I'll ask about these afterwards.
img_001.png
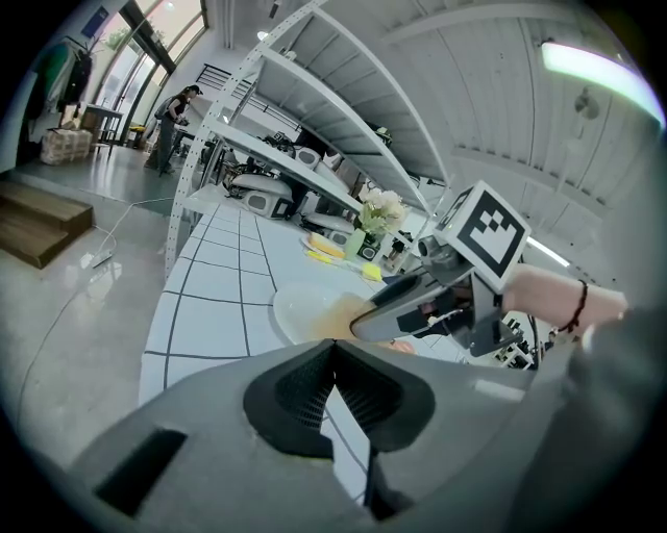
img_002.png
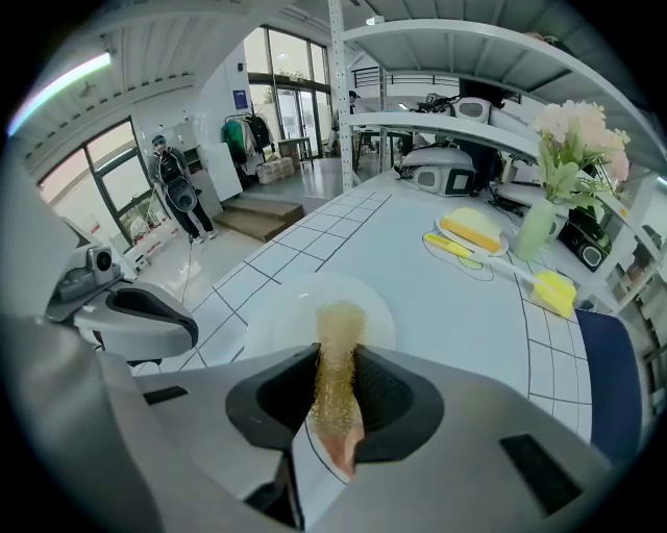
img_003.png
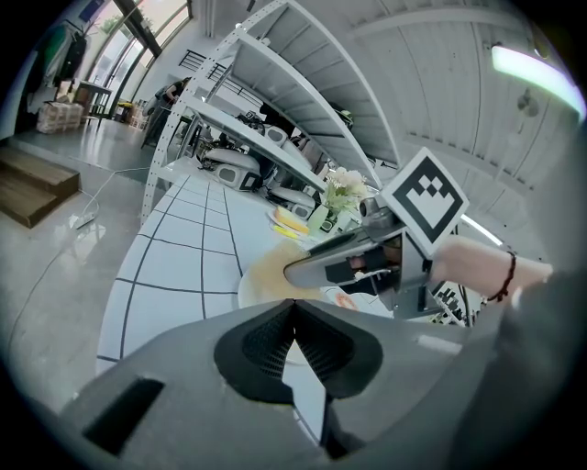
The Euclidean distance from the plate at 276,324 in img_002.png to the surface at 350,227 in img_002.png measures 22.2 cm.
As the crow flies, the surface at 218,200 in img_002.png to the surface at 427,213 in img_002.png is 333.7 cm.
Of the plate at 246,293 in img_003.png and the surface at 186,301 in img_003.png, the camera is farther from the plate at 246,293 in img_003.png.
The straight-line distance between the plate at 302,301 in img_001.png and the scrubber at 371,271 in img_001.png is 34.5 cm.
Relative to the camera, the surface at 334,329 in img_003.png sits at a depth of 6.2 cm.
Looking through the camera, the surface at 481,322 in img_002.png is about 14.2 cm away.
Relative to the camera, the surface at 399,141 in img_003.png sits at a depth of 194.5 cm.
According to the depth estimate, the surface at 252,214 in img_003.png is 38.7 cm from the camera.
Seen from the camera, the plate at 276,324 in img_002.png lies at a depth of 16.5 cm.
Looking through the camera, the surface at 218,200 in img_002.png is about 235.5 cm away.
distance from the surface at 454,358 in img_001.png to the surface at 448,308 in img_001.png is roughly 34.8 cm
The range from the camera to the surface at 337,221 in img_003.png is 172.1 cm.
